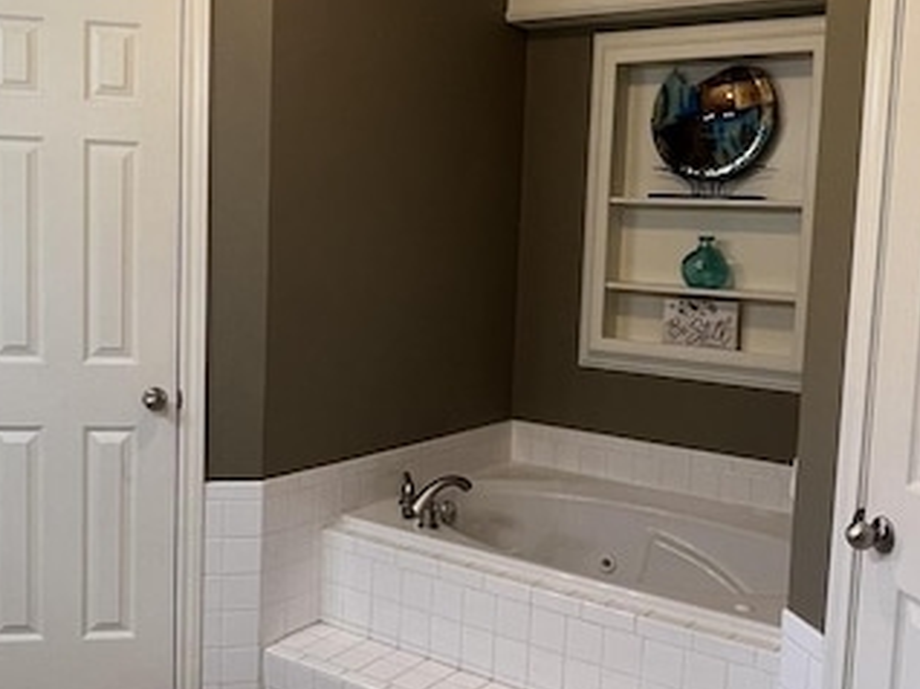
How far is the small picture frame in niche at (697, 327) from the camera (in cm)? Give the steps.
Edges: (662, 321), (740, 327)
True size ≈ 26.6 cm
Size in pixels = √((740 − 662)² + (327 − 321)²) = 78 px
Focal length ≈ 1070 px
Distance from the camera = focal length × true size ÷ size in pixels = 1070 × 26.6 ÷ 78 = 364.9 cm
